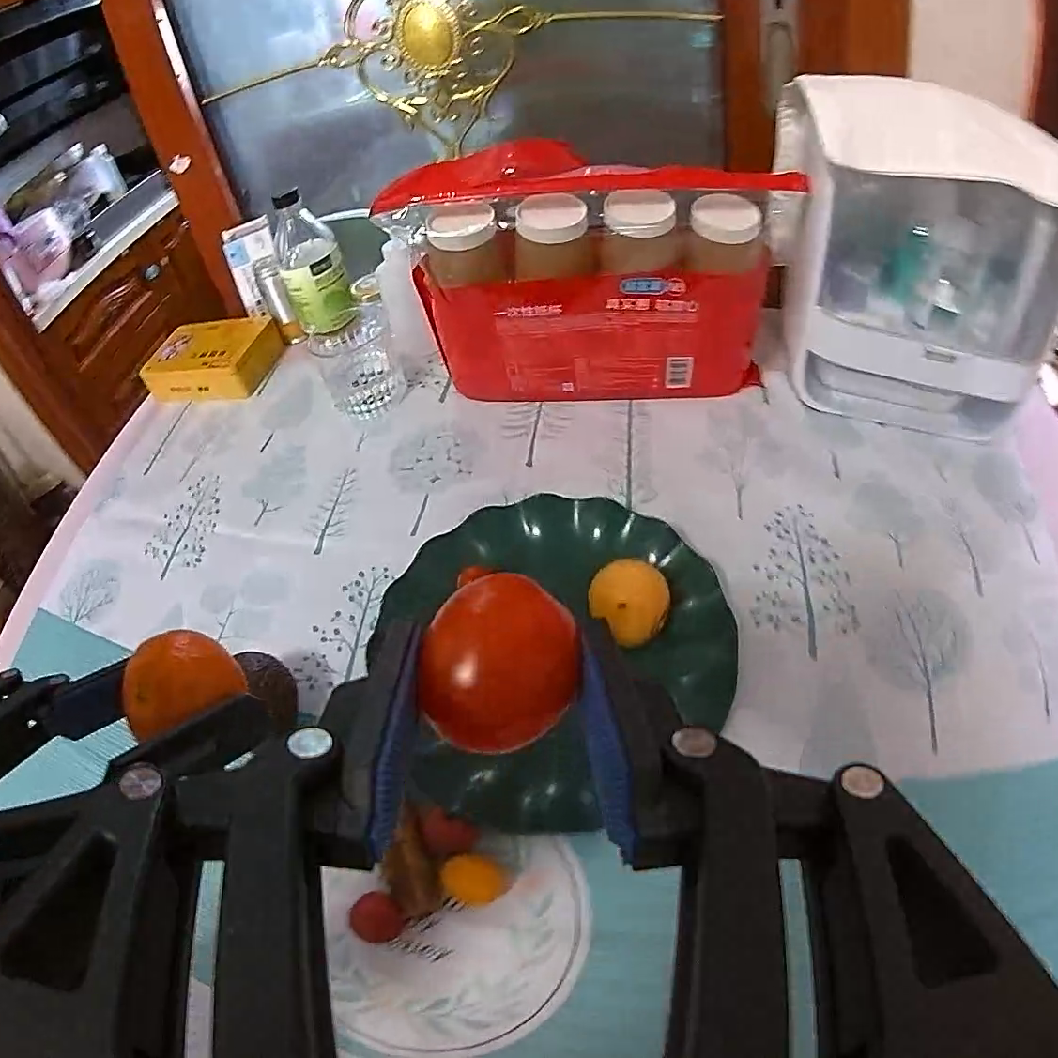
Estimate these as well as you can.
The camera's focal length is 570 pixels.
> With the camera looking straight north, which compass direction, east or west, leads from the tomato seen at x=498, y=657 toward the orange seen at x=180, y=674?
West.
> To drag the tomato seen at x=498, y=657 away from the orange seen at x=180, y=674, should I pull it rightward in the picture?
Yes.
